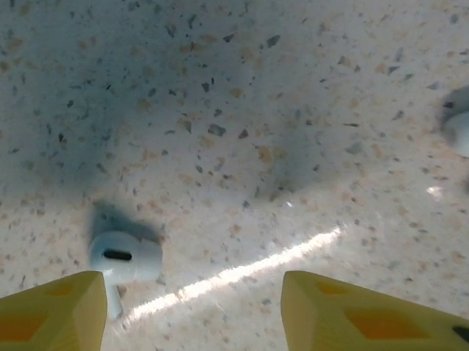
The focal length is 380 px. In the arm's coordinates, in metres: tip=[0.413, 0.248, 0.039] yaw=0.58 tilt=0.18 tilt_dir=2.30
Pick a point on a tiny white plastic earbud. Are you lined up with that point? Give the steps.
Tiny white plastic earbud: pixel (125, 258)
Spot straight below the gripper: (194, 239)
Offset right in the image ≈ -0.020 m
Offset up in the image ≈ 0.001 m
Image right, in the arm's axes = (cos(yaw), sin(yaw)) = (cos(0.58), sin(0.58)) = (0.836, 0.548)
Image up, in the arm's axes = (-sin(yaw), cos(yaw)) = (-0.548, 0.836)
Move = offset right × image right + offset up × image up = -0.020 × (0.836, 0.548) + 0.001 × (-0.548, 0.836) = (-0.017, -0.010) m
Target = tip + move = (0.413, 0.248) + (-0.017, -0.010) = (0.396, 0.238) m
Distance to move = √((-0.017)² + (-0.010)²) = 0.01972 m
Lined up (within 0.02 m)? 0.01972 < 0.02, so yes
